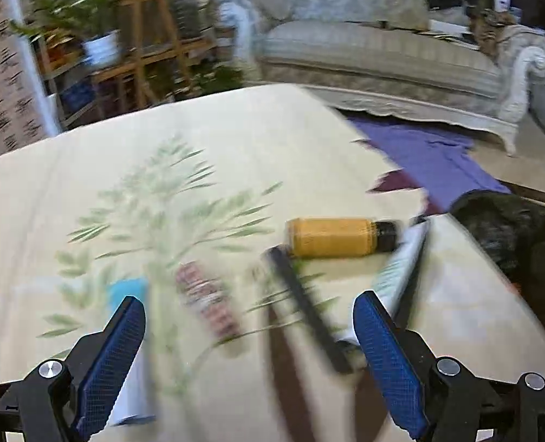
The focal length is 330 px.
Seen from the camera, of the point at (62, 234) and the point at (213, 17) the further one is the point at (213, 17).
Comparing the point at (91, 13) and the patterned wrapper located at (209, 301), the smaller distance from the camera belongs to the patterned wrapper located at (209, 301).
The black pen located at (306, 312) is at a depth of 17.7 cm.
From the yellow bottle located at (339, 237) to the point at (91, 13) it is 140.4 cm.
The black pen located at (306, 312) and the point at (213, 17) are 179.3 cm apart.
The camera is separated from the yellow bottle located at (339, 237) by 19.9 cm.
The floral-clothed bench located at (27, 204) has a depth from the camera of 26.4 cm.
